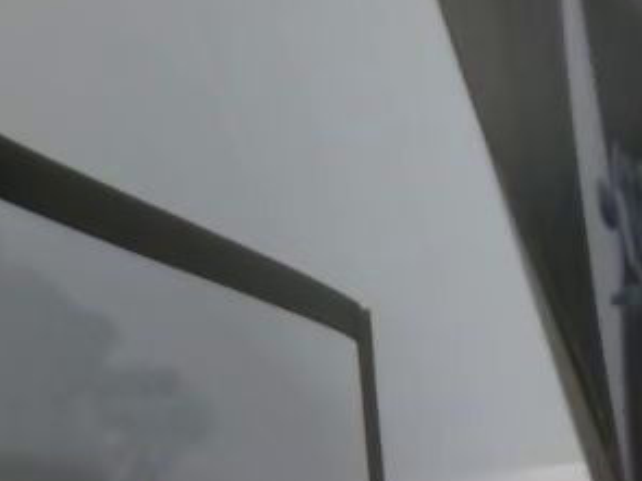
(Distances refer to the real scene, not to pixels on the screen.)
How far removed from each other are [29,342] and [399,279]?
9.90 inches

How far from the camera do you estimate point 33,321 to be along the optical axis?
29.7 centimetres

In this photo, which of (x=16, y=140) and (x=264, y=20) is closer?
(x=16, y=140)

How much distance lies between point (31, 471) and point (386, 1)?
0.32 meters

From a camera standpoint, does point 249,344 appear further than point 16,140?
Yes

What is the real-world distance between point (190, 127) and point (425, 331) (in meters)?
0.20

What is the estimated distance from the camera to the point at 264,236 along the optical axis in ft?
1.36

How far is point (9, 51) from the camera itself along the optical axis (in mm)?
306

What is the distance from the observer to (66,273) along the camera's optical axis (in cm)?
31.2

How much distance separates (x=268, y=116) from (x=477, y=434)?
0.22 m

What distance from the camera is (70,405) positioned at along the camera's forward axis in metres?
0.30

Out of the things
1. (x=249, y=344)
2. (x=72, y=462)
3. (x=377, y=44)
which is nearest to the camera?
(x=72, y=462)

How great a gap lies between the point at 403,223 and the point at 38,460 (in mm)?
276

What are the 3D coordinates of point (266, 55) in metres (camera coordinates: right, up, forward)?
(-0.018, 0.061, 0.437)

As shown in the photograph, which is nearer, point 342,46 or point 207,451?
point 207,451

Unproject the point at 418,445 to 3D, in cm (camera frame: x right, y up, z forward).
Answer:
(3.9, -8.1, 51.6)

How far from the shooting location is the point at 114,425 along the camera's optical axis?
1.047 feet

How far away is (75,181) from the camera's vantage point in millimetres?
321

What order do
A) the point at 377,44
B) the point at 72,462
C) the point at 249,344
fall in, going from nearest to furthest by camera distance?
the point at 72,462 < the point at 249,344 < the point at 377,44

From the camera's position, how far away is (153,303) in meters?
0.35

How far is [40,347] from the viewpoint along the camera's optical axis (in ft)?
0.97

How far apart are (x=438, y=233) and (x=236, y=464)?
0.765 feet

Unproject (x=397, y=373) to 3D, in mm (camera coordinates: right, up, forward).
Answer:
(30, -52, 506)
